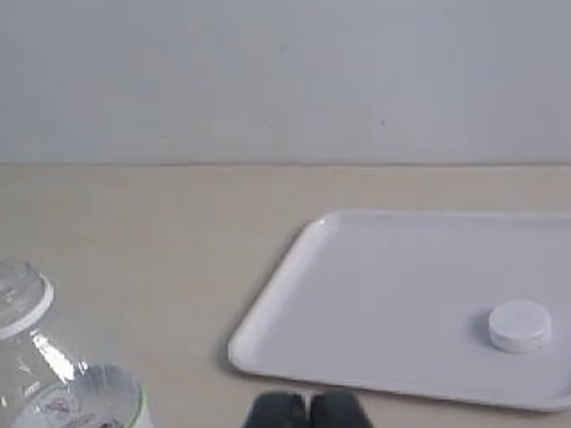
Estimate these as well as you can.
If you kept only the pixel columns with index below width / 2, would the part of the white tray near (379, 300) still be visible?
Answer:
no
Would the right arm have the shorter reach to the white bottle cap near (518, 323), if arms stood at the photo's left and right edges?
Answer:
yes
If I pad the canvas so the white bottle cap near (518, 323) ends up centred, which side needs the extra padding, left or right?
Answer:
right
